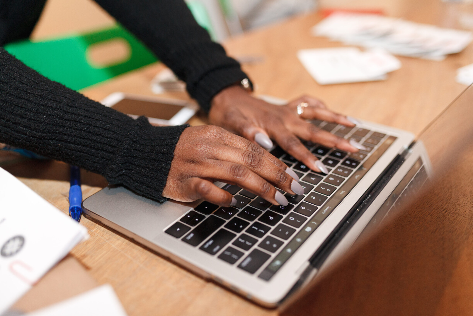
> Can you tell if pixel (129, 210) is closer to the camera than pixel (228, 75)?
yep
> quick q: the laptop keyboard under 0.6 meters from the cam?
yep
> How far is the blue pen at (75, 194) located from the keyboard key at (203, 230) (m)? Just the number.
0.15
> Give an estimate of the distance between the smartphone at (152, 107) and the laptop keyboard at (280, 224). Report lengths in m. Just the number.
0.28
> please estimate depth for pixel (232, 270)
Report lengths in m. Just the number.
0.30
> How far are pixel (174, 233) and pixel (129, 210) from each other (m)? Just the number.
0.06
